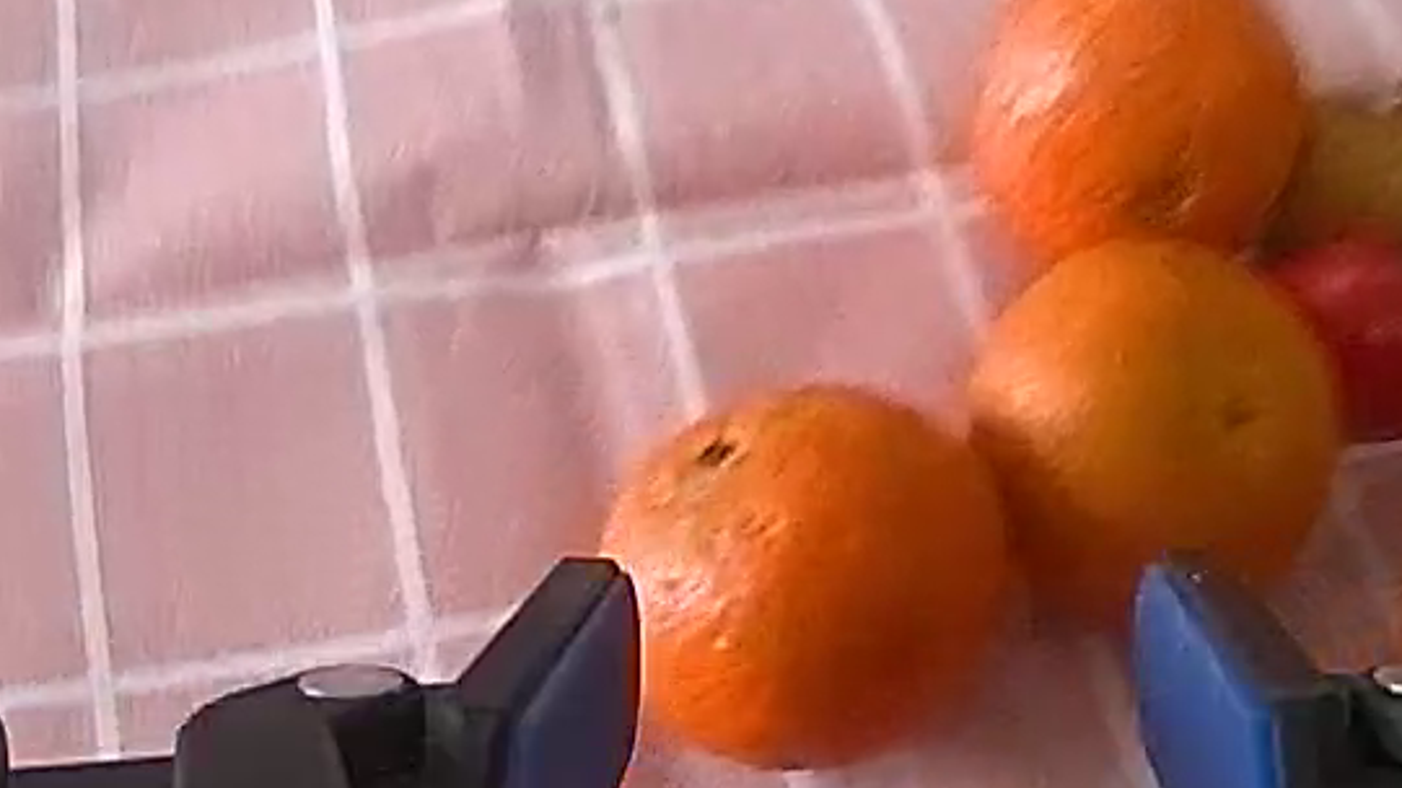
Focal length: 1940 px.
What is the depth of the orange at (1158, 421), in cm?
22.2
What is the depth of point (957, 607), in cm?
19.6
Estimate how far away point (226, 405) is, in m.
0.23
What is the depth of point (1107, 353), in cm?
20.7
